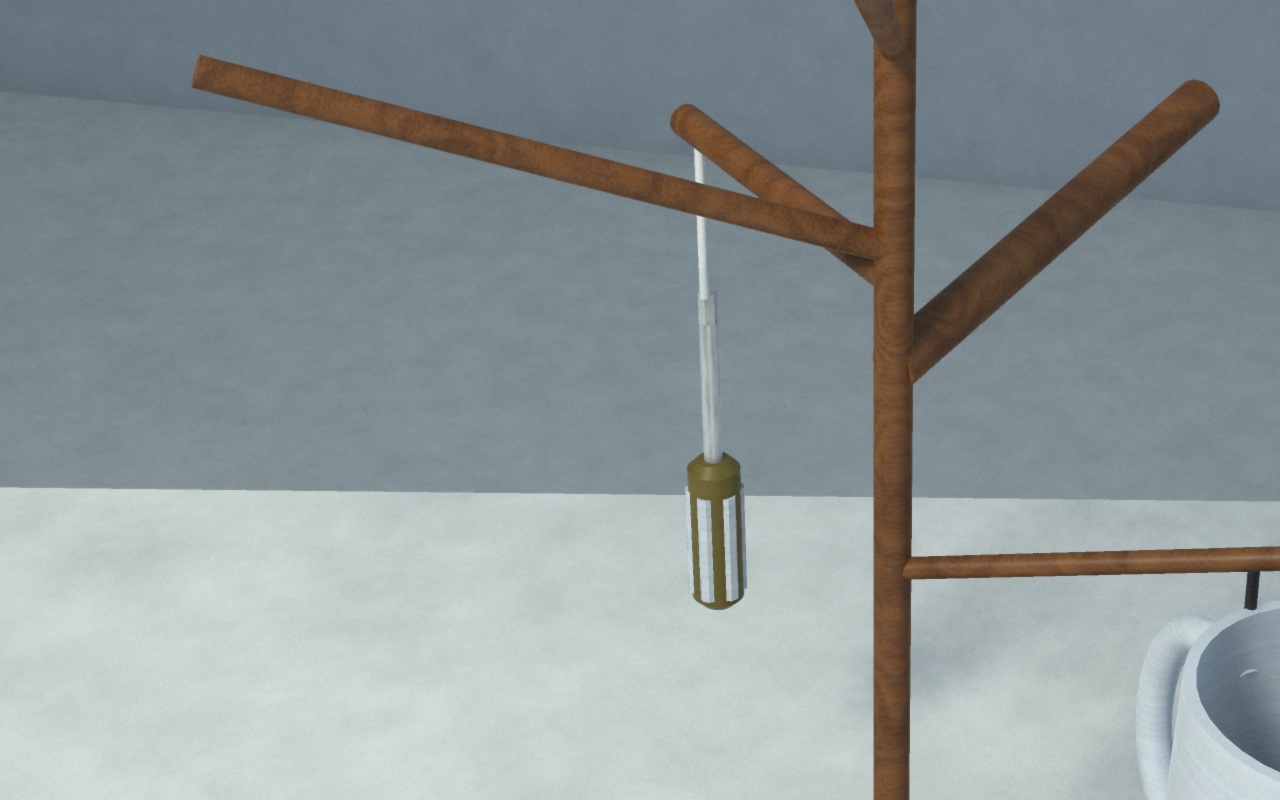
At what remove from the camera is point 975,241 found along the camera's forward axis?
316.4 centimetres

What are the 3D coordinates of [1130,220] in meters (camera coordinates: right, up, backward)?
(0.692, 0.253, -3.203)

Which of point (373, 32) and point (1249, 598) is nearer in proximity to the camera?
point (1249, 598)

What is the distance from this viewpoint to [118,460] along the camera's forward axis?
8.912ft

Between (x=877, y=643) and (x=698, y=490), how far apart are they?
0.098m

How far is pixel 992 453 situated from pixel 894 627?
2.050m

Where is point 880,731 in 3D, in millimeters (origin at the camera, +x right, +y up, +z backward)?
(66, -92, -627)

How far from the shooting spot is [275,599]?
91.1 cm

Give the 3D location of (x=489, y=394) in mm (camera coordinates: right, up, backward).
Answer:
(-187, 7, -2823)

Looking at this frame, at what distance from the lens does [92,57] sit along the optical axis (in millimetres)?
3819

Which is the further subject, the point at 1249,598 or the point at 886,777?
the point at 886,777

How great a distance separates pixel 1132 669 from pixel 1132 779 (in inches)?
2.63

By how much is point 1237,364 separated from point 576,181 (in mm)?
2384

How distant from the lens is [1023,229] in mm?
605

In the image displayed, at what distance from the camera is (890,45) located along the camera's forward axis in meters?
0.489

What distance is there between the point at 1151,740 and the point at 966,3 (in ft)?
8.907

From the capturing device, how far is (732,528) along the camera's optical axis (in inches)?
27.41

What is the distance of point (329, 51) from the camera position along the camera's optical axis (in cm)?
364.7

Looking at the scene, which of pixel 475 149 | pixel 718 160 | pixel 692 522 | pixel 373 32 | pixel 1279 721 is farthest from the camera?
pixel 373 32

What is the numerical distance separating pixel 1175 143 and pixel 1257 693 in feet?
0.520

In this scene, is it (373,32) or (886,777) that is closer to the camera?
(886,777)

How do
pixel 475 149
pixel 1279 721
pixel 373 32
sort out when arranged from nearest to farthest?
pixel 475 149
pixel 1279 721
pixel 373 32

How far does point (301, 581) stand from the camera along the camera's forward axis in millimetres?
922
